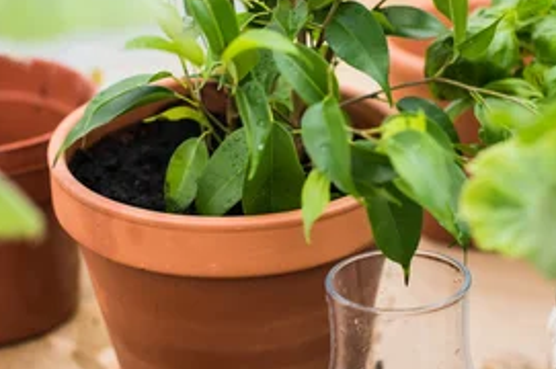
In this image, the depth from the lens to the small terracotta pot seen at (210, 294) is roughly 99.5 centimeters.
